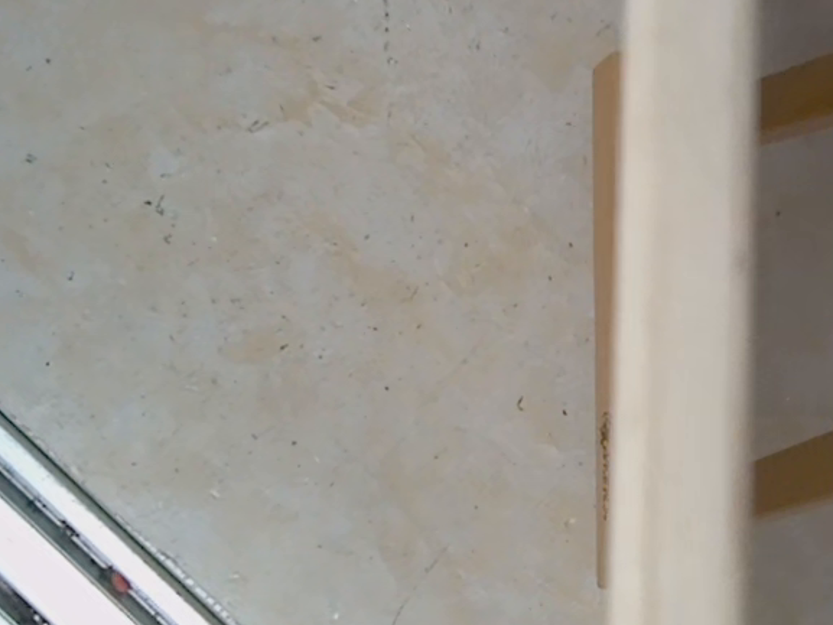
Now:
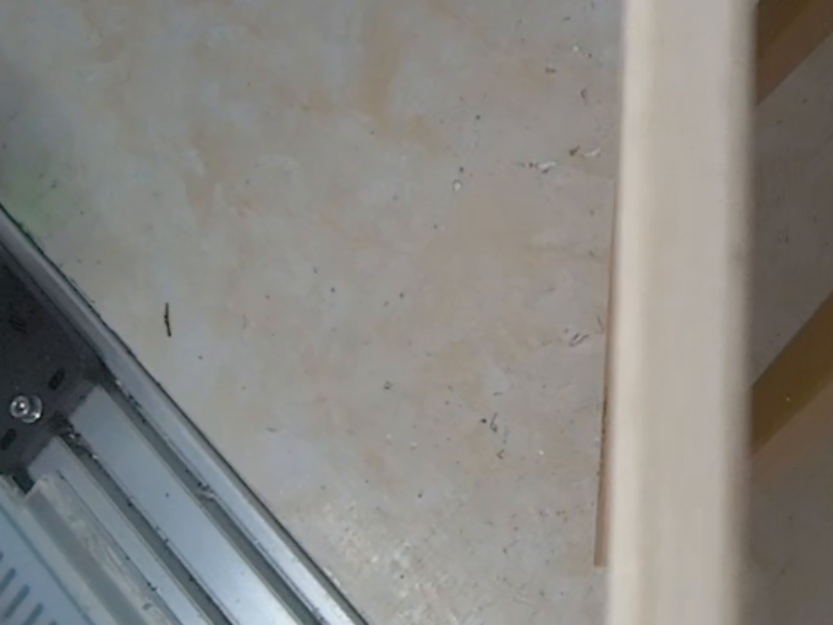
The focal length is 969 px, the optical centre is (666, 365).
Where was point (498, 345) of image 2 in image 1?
[166, 125]
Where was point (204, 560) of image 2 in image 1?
out of view
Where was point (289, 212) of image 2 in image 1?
out of view
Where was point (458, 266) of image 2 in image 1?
[119, 36]
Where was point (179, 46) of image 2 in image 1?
out of view
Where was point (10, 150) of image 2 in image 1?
out of view
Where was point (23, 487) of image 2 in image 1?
out of view
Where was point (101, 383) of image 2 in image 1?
out of view
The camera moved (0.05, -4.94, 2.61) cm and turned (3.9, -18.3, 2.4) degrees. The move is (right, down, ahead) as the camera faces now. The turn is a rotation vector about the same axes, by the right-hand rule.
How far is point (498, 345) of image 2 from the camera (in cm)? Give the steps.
Match in image 1: (166, 125)
Lens distortion: small, but non-square pixels can throw off triangulation
Depth by eye ≈ 42.3 cm
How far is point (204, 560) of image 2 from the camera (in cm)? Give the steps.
Match in image 1: out of view, so can't triangulate
Depth by eye ≈ 43.8 cm
